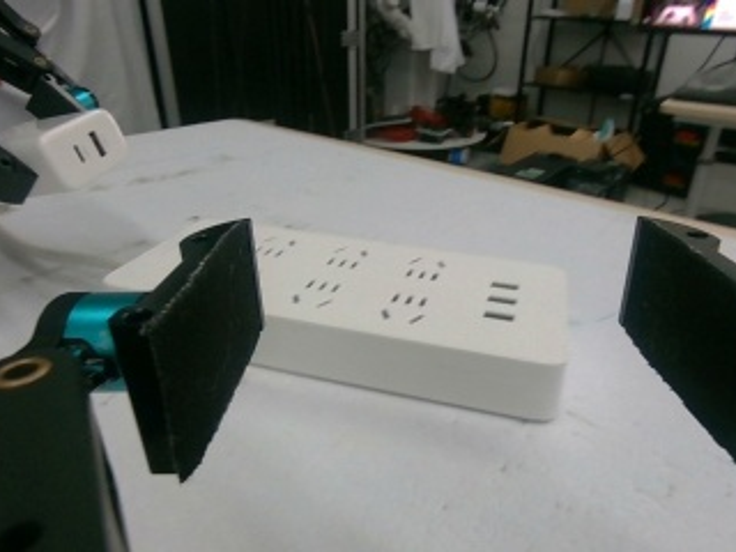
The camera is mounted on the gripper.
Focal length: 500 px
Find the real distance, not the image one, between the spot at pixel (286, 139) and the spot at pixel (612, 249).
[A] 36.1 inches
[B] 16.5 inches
B
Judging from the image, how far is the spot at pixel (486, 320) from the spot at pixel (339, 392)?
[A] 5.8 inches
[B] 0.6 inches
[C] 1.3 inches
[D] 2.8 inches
D
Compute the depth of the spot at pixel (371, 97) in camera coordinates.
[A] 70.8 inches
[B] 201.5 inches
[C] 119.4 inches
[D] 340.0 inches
C
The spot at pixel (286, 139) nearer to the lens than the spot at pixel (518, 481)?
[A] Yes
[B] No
B
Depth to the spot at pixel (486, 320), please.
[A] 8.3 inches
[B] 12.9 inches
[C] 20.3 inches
A
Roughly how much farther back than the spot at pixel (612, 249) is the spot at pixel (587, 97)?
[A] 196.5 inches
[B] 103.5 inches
B
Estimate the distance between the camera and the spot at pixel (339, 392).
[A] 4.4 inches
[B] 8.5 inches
B
